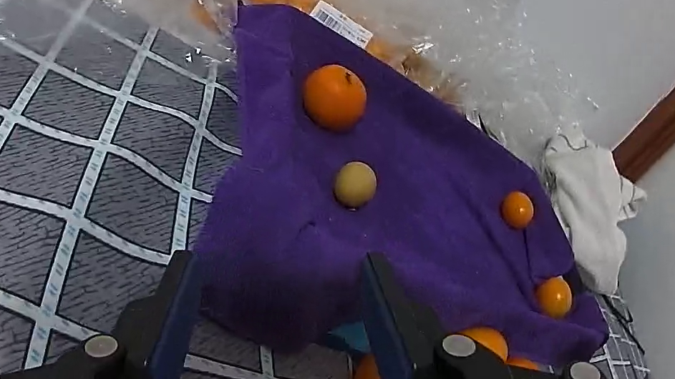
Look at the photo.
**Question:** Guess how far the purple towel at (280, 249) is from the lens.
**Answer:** about 15.4cm

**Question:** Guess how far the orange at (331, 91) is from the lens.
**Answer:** about 27.2cm

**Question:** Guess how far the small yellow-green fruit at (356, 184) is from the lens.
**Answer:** about 23.7cm

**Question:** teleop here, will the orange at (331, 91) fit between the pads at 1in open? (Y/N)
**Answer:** N

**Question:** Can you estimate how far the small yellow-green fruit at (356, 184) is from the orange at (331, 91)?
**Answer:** about 6.6cm

